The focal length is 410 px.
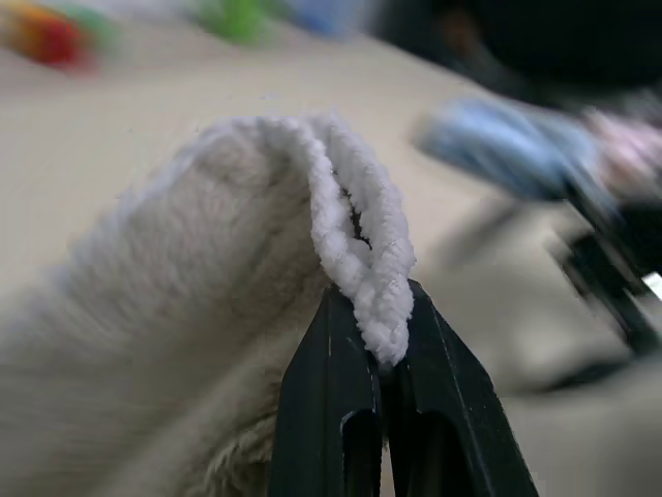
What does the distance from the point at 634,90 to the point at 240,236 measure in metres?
1.003

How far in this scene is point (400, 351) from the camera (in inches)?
2.61

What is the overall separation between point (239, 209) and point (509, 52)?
3.098 ft

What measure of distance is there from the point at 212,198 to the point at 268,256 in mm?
19

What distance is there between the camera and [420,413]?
0.060 m

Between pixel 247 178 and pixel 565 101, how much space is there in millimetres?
945

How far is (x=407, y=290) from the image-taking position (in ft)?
0.240

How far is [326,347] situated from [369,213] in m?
0.030

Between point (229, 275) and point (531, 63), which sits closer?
point (229, 275)

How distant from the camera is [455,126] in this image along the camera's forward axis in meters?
0.427

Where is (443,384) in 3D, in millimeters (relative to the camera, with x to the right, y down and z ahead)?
(17, 21, 63)

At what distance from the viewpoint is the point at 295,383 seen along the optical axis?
62 mm

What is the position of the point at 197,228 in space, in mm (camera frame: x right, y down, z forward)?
(-32, -5, 98)

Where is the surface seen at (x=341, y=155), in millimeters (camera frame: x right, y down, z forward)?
(3, -22, 93)

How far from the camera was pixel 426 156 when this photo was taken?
1.449 ft

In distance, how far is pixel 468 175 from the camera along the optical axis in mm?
429

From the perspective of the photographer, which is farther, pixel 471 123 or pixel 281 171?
pixel 471 123

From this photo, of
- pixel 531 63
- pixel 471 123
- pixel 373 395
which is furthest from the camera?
pixel 531 63

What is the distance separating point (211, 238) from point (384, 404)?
0.187 ft

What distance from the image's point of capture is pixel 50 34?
1.312 ft

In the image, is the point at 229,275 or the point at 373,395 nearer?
the point at 373,395

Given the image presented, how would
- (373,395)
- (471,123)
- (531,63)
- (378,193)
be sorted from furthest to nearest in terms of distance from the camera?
(531,63) → (471,123) → (378,193) → (373,395)

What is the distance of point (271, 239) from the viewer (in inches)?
3.95
